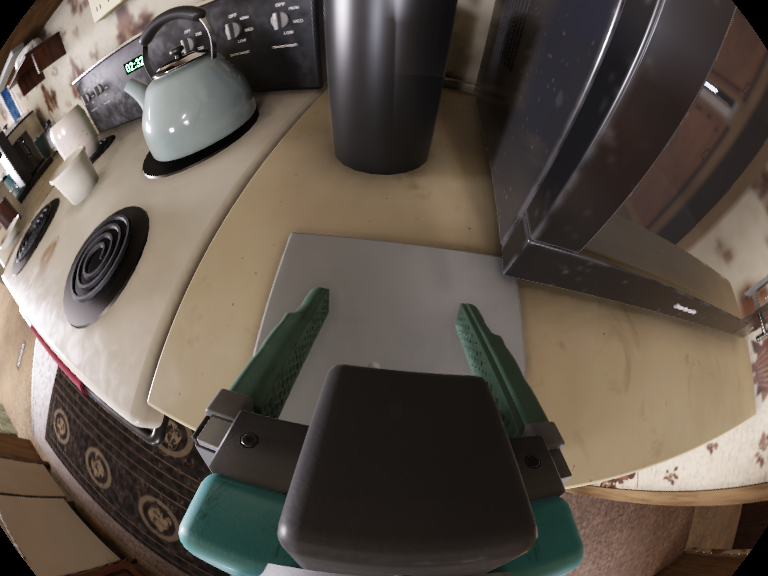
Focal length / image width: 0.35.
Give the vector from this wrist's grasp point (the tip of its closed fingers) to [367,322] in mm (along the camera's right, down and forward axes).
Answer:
(-18, 12, 21)

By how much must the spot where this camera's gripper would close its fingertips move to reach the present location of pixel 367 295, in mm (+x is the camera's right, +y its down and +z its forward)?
(-18, -7, 31)

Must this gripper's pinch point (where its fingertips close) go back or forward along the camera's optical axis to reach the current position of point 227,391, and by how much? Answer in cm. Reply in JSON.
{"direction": "back", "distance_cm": 9.7}

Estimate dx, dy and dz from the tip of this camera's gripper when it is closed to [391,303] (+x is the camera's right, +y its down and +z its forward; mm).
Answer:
(-1, -1, 29)

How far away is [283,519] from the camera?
0.021 meters

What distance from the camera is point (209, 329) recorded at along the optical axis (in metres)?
0.187

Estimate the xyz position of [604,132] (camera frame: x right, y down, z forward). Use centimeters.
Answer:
(10.5, -7.4, 8.4)

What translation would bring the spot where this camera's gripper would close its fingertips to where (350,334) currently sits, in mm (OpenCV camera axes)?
(-29, 20, 17)

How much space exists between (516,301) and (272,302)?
19.2 cm

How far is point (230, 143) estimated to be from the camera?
31.8 centimetres

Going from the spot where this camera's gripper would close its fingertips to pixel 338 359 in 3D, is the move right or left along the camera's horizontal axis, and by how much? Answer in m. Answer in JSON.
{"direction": "left", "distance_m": 0.037}

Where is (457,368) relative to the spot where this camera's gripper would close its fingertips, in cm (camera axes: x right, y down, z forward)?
(4.4, 4.3, 0.8)

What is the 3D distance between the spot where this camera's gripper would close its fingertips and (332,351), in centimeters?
5.2

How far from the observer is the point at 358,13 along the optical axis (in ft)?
0.426

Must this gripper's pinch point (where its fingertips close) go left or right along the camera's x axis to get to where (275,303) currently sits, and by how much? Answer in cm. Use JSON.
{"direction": "left", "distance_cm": 8.7}

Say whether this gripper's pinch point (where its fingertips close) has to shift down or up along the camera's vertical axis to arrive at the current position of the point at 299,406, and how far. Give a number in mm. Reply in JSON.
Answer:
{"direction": "down", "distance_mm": 64}

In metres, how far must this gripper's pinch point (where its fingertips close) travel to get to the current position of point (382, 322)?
0.026

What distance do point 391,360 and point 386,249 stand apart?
0.090m

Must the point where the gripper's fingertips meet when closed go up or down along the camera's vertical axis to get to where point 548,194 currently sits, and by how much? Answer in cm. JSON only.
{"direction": "up", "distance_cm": 7.0}

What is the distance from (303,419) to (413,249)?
15.3 centimetres
